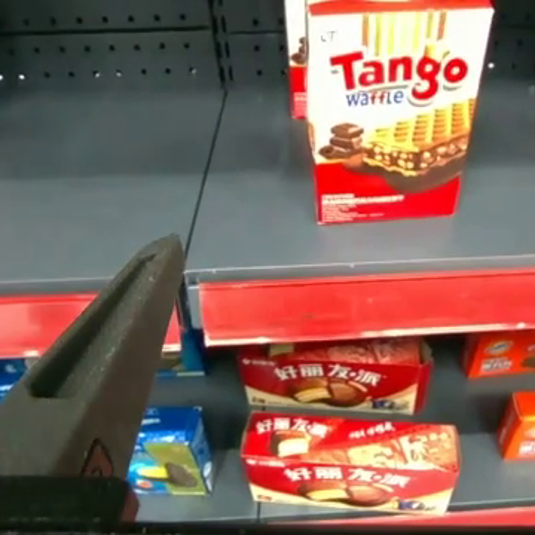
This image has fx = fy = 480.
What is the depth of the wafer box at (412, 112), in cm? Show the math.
Real size ≈ 10.0 cm
Endpoints: (305, 112), (474, 112)
Apparent size = 474 - 305 = 169 px
Depth = focal length × real size / apparent size = 480 × 10.0 / 169 = 28.4 cm
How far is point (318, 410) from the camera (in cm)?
65.0
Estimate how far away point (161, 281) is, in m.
0.106
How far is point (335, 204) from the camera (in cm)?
32.0
